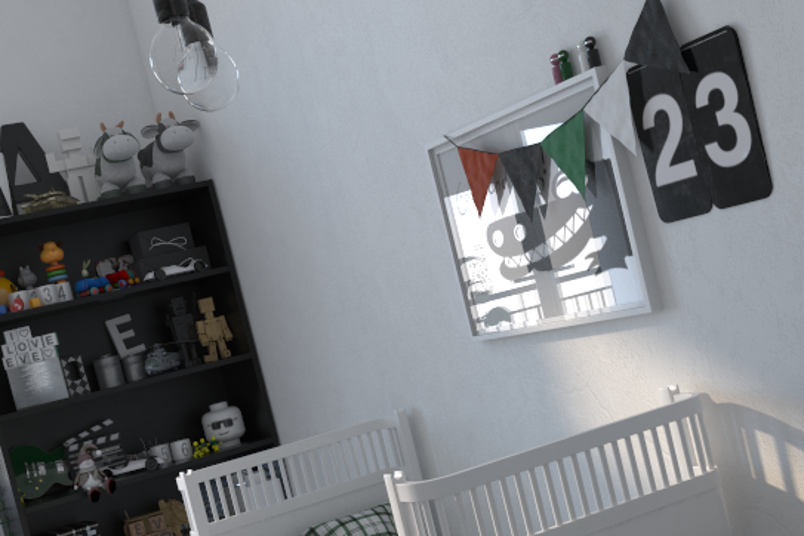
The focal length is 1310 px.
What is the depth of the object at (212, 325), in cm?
459.5
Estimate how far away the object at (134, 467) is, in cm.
441.4
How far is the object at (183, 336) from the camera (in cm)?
461.5
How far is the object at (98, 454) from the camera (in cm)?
451.3
